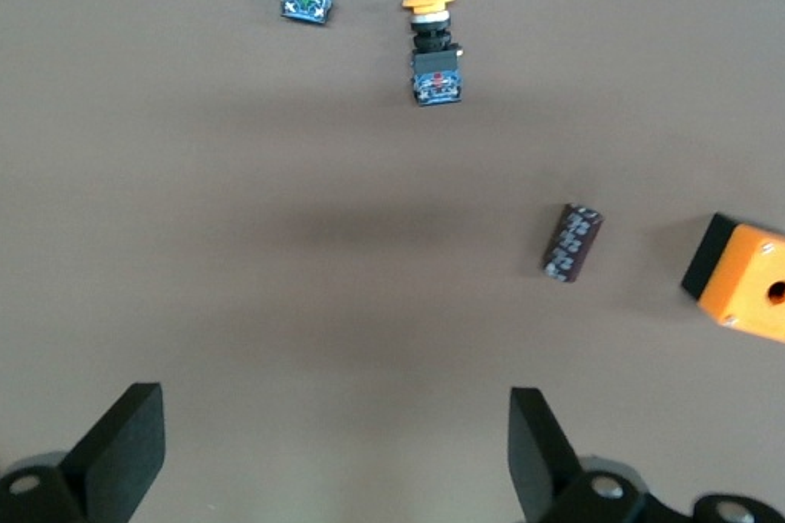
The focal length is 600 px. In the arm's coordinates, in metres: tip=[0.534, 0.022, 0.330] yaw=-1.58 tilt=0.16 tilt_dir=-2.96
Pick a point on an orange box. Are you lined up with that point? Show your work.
Orange box: at (764, 279)
Where the gripper would land: (350, 151)
Offset right in the image ≈ 0.325 m
Offset up in the image ≈ -0.098 m
Image right, in the arm's axes = (cos(yaw), sin(yaw)) = (cos(-1.58), sin(-1.58)) = (-0.009, -1.000)
Image up, in the arm's axes = (-sin(yaw), cos(yaw)) = (1.000, -0.009)
Move = offset right * image right + offset up * image up = 0.325 * (-0.009, -1.000) + (-0.098) * (1.000, -0.009) = (-0.101, -0.324) m
Goal = tip + move = (0.534, 0.022) + (-0.101, -0.324) = (0.433, -0.302) m
Distance to move = sqrt((-0.101)^2 + (-0.324)^2) = 0.339 m
Lined up (within 0.02 m)? 0.339 >= 0.02, so no
